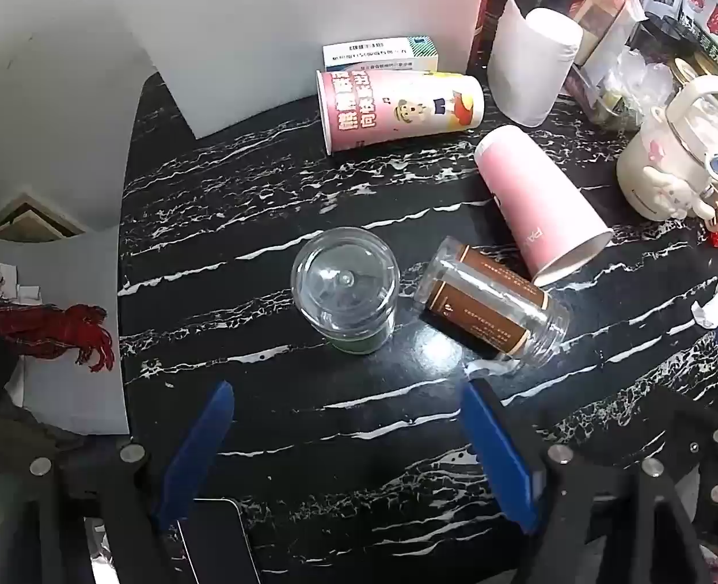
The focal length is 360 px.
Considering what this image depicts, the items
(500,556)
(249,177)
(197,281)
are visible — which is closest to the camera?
(500,556)

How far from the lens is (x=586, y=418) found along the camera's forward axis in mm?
279

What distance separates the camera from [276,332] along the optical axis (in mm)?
325

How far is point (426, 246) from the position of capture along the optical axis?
13.32 inches

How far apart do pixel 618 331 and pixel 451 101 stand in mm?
297

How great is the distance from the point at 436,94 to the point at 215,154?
0.271 metres

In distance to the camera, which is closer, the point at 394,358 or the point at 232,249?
the point at 394,358

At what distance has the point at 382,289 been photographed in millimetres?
191

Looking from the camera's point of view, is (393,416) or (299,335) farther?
(299,335)

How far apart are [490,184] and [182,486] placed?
0.335 m

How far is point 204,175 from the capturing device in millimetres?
382

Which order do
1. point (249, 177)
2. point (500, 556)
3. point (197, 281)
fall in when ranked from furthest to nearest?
point (249, 177) → point (197, 281) → point (500, 556)

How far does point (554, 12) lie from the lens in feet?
0.840

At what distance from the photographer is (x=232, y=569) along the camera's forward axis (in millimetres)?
254

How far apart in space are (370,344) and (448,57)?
36.1cm

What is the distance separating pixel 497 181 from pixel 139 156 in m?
0.460

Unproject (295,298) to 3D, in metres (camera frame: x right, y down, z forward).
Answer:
(-0.035, 0.003, 0.193)

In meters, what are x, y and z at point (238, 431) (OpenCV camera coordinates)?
(-0.113, 0.132, 0.301)

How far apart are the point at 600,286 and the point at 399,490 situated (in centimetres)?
28.7

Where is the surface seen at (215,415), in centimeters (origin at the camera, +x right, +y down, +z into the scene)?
(-4.4, 3.8, 9.8)

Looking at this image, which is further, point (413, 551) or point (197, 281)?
point (197, 281)

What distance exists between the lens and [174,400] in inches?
12.28

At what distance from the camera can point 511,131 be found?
11.65 inches
